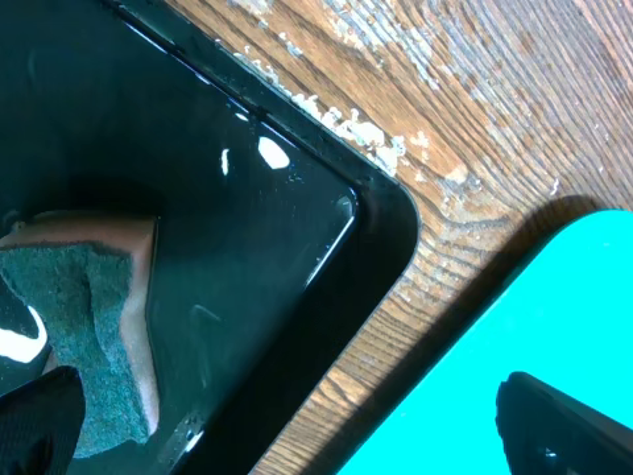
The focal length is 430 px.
Pointing the fingers straight at the sponge calls for a shift of 7 centimetres left and 0 centimetres up.
The gap between the jaw tips and the light blue plate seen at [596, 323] is about 27 centimetres.
Moving straight along its axis, the tool tip reaches the level of the sponge after 6 centimetres.
